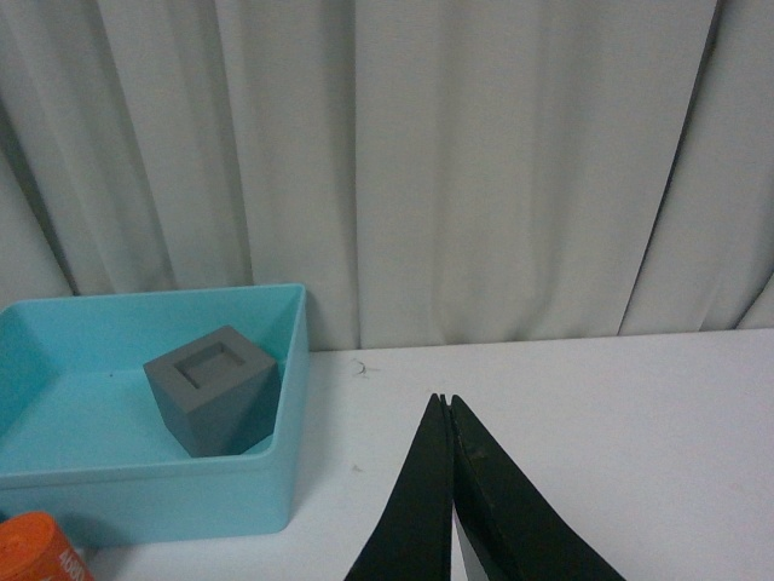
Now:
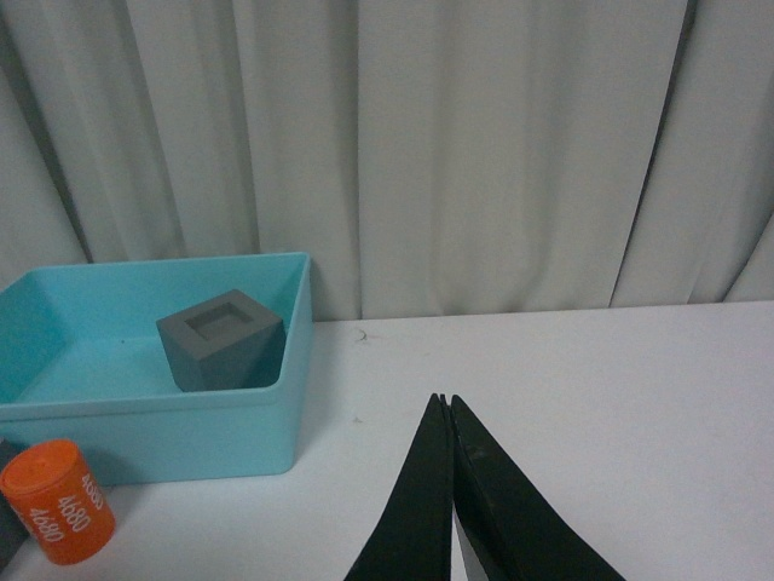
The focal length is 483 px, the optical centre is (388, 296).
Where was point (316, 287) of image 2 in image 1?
[312, 317]
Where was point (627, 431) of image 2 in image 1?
[641, 479]
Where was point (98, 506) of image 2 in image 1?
[78, 579]
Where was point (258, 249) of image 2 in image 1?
[250, 278]
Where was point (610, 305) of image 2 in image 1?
[619, 333]
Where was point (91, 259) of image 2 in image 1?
[75, 290]
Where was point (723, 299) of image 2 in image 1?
[736, 326]
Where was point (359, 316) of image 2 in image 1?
[358, 346]
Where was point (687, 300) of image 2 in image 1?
[699, 328]
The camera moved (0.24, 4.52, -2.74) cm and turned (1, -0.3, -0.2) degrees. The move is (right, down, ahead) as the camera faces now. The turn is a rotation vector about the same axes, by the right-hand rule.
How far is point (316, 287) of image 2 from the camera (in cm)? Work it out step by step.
Match in image 1: (312, 317)
Lens distortion: small
With the camera's turn undone = (312, 317) rotated by (-1, 0.3, 0.2) degrees = (314, 325)
Parallax in y = 325 - 287 = 38 px
Pixels from centre = 325 - 296 = 29 px
Depth = (focal length * move down - pixels from centre * move ahead) / parallax = (483 * 4.52 - 29 * (-2.74)) / 38 = (2183.16 - (-79.46)) / 38 = 2262.62 / 38 = 59.5 cm
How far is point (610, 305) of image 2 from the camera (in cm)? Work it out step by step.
Match in image 1: (619, 333)
Lens distortion: small
With the camera's turn undone = (619, 333) rotated by (-1, 0.3, 0.2) degrees = (622, 342)
Parallax in y = 342 - 305 = 37 px
Pixels from centre = 342 - 296 = 46 px
Depth = (focal length * move down - pixels from centre * move ahead) / parallax = (483 * 4.52 - 46 * (-2.74)) / 37 = (2183.16 - (-126.04)) / 37 = 2309.2 / 37 = 62.4 cm
